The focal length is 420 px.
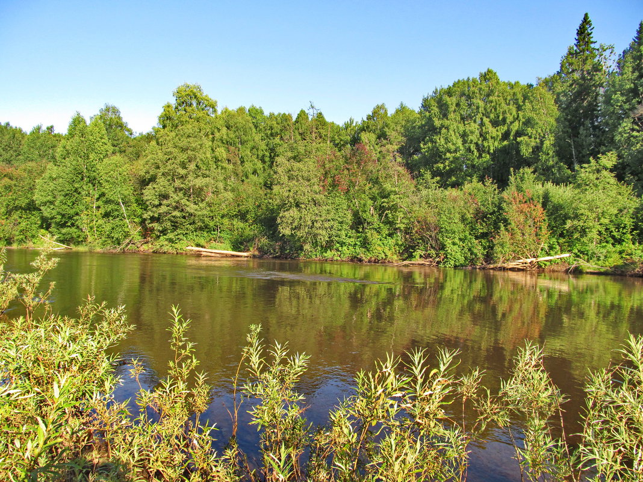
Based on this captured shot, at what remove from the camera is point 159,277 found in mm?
21203

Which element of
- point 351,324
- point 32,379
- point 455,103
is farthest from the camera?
point 455,103

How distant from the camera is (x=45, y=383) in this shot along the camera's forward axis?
3871mm

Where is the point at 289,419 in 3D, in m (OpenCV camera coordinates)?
(-0.32, 1.80, 4.27)

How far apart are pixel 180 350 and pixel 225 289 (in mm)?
12679

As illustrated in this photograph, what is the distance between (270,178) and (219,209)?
288 inches

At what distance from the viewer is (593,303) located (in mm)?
16125

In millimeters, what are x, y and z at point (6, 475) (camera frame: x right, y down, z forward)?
(-2120, 1579, 2838)

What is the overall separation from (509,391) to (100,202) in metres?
44.4

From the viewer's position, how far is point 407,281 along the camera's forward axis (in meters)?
22.5

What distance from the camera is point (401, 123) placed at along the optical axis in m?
58.7

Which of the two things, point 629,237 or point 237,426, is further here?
point 629,237

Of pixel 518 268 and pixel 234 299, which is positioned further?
pixel 518 268

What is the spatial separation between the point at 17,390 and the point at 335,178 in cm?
3622

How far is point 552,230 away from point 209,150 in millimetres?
32100

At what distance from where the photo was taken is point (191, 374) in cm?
795

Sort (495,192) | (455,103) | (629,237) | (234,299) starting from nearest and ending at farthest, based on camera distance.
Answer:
1. (234,299)
2. (629,237)
3. (495,192)
4. (455,103)

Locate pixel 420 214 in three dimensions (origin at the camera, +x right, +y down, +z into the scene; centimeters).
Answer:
(757, -202, 3225)

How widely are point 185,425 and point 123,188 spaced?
41.1 m

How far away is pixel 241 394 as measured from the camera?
709 cm

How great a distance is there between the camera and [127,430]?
4336 mm

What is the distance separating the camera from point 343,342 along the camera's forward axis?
410 inches

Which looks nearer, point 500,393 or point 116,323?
point 500,393
